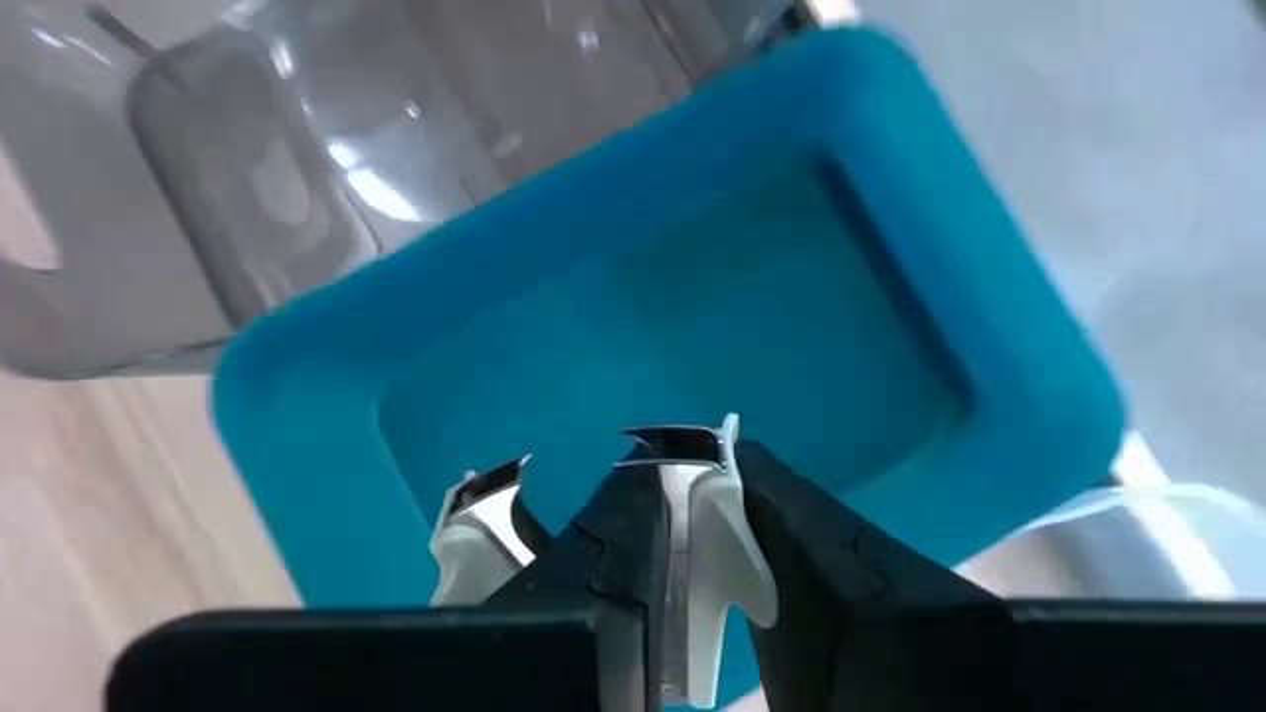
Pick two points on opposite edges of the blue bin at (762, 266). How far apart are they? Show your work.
Real size ~ 18.7 cm
Edges: (306, 598), (1016, 228)
Size in the image = sqrt((1016 - 306)**2 + (598 - 228)**2) = 801 px
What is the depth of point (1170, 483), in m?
0.21
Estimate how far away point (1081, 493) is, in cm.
14.0
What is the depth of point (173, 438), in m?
0.20
